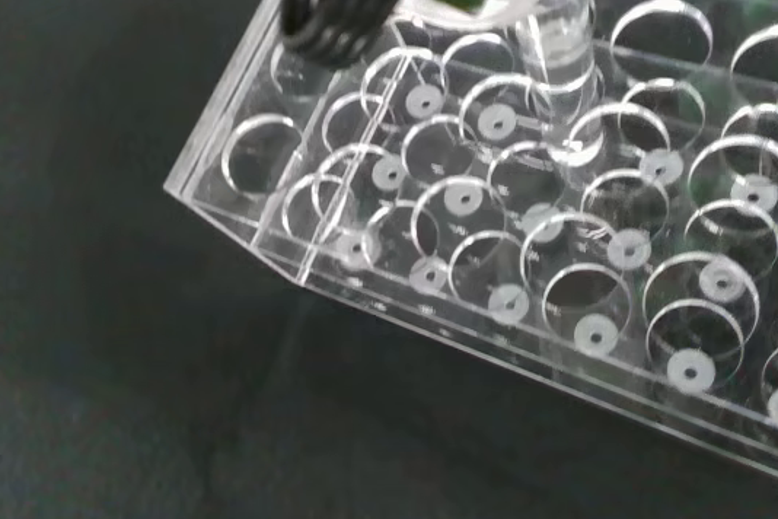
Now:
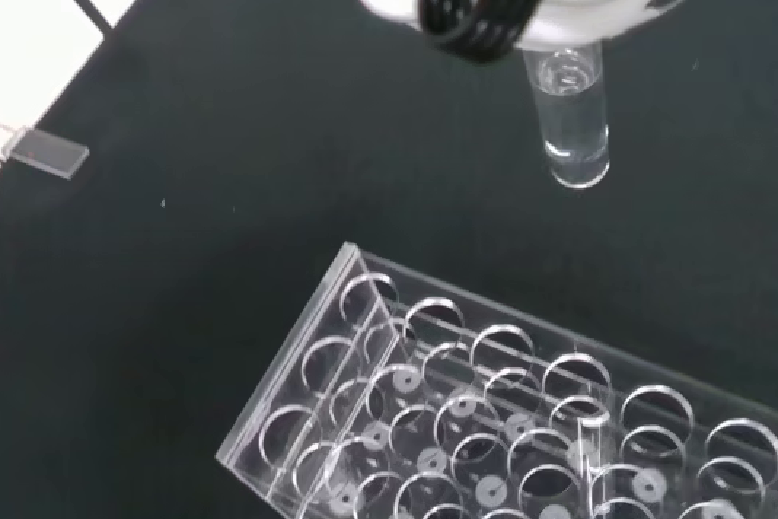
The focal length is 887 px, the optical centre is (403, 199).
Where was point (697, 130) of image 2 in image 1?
out of view
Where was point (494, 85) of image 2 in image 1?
out of view
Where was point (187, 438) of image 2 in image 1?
[162, 192]
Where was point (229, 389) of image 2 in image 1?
hidden
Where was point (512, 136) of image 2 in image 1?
out of view
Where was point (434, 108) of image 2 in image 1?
out of view
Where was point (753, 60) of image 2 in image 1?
out of view
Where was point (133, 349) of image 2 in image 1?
[90, 94]
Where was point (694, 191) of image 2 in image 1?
out of view
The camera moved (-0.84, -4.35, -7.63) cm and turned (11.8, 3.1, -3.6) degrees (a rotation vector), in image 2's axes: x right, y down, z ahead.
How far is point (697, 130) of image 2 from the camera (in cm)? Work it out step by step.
Same point in image 1: out of view, so can't triangulate
Estimated depth ≈ 38.0 cm
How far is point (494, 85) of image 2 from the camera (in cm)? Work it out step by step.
Same point in image 1: out of view, so can't triangulate
Estimated depth ≈ 41.5 cm
